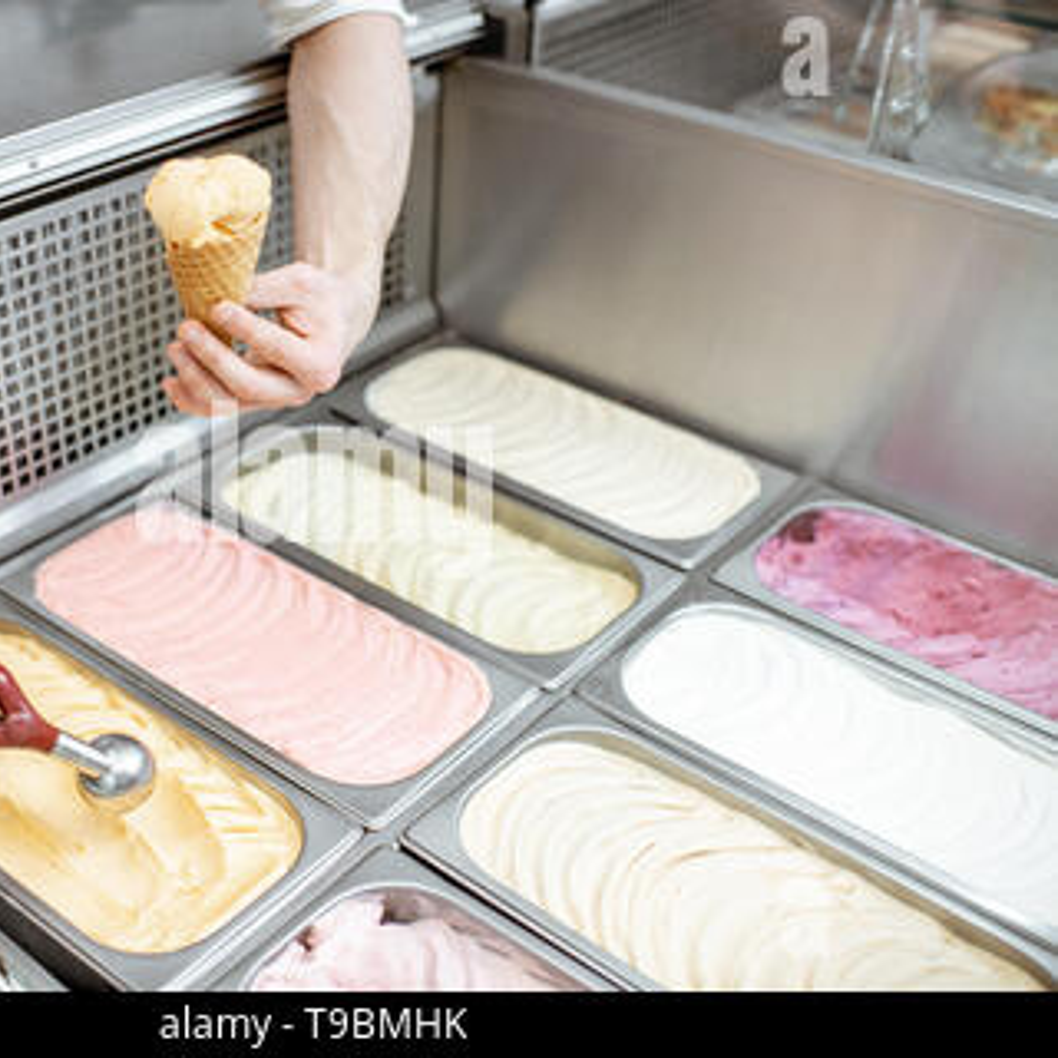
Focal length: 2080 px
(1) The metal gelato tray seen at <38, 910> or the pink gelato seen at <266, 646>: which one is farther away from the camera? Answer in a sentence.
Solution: Of the metal gelato tray seen at <38, 910> and the pink gelato seen at <266, 646>, the one farther from the camera is the pink gelato.
